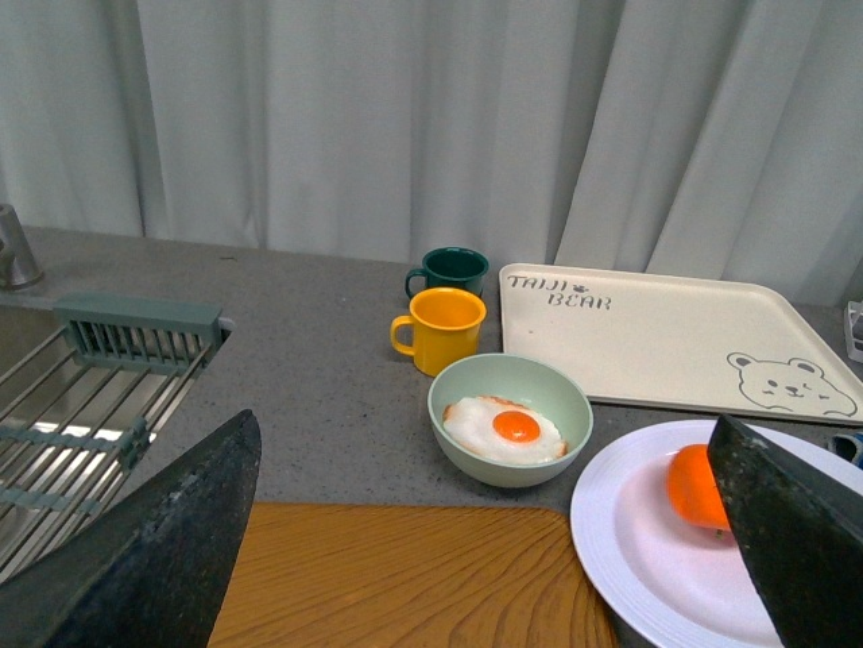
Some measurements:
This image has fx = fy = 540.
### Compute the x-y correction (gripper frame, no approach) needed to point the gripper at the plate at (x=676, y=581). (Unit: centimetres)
right 16.0 centimetres, down 26.7 centimetres

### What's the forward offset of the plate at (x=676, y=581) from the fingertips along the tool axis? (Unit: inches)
6.1 inches

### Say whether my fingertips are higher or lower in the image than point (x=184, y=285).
lower

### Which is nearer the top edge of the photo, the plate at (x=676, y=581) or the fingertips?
the fingertips

